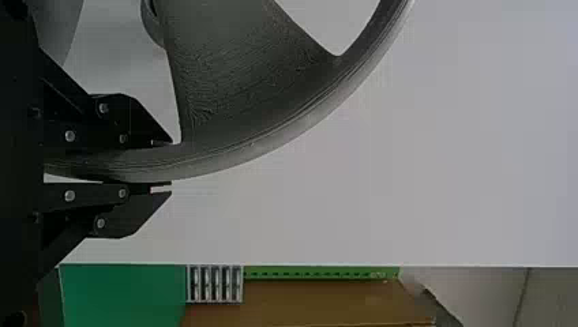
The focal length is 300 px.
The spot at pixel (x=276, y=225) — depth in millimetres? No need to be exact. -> about 387 mm
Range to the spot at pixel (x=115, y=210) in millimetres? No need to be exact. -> about 113 mm
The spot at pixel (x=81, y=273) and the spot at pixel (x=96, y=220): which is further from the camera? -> the spot at pixel (x=81, y=273)
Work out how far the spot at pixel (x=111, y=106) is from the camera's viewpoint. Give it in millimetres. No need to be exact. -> about 116 mm
